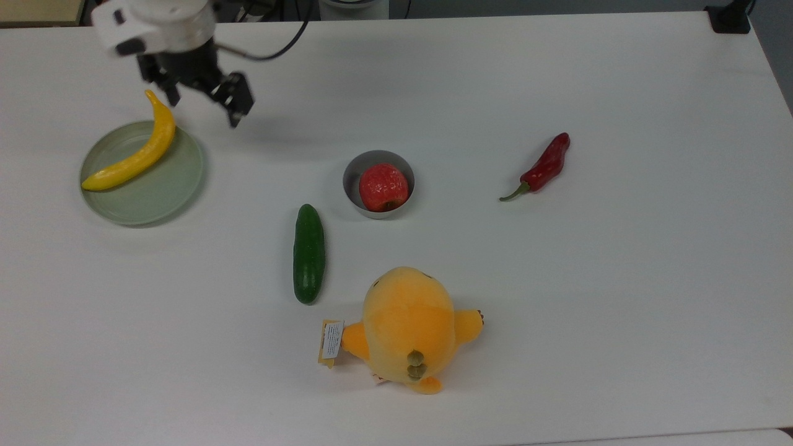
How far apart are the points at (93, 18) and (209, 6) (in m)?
0.13
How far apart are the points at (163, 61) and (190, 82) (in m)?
0.07
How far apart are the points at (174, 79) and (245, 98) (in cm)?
9.1
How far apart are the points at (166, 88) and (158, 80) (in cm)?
1.7
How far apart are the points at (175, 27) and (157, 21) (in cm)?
1.8
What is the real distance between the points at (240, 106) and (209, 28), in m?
0.12
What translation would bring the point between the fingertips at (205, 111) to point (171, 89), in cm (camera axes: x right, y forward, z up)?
-3.8, -2.9, 2.5
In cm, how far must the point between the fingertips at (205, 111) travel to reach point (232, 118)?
5.5
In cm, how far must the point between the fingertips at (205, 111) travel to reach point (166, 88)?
6.2
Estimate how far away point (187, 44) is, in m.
0.63
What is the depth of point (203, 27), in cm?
62.4
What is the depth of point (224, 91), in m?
0.74
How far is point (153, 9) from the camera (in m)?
0.58
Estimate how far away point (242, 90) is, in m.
0.73
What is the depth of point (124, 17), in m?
0.60
